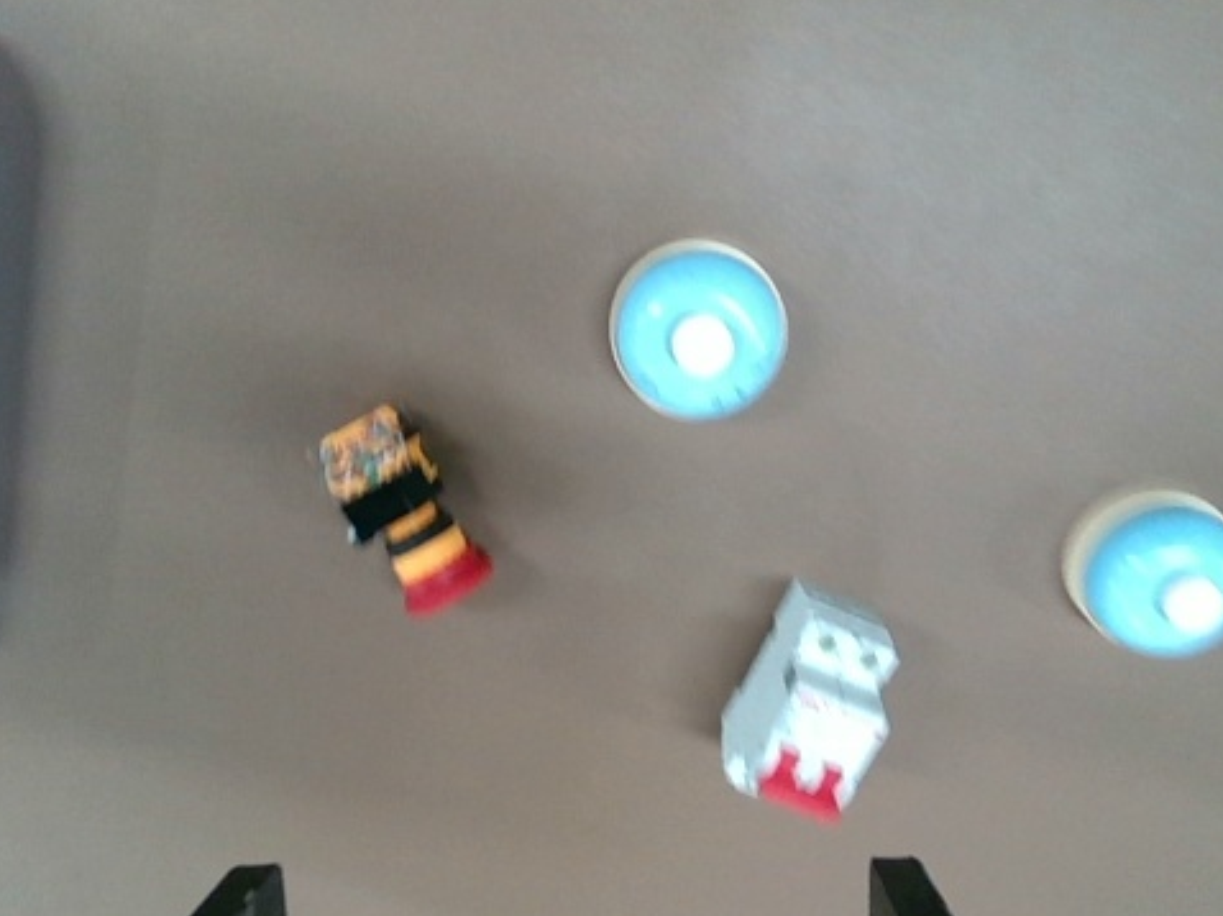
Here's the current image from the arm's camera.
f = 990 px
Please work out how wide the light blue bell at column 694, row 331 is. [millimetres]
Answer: 61 mm
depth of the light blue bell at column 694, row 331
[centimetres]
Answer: 33.3 cm
